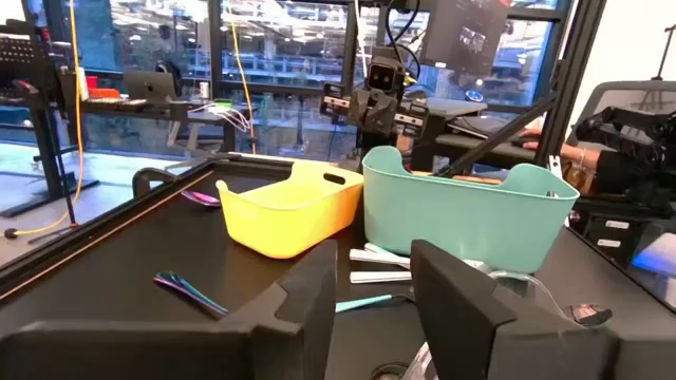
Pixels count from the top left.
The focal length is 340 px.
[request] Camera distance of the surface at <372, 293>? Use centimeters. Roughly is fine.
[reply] Roughly 38 centimeters.
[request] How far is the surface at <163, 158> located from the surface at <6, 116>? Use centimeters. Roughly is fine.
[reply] Straight line: 143 centimeters.
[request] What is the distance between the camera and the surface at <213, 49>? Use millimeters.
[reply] I'd say 3206 millimeters.
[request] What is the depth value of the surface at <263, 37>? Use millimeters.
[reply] Roughly 3239 millimeters from the viewpoint.
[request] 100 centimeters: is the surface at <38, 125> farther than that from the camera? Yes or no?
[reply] Yes
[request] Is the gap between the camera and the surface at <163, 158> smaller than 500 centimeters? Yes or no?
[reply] Yes
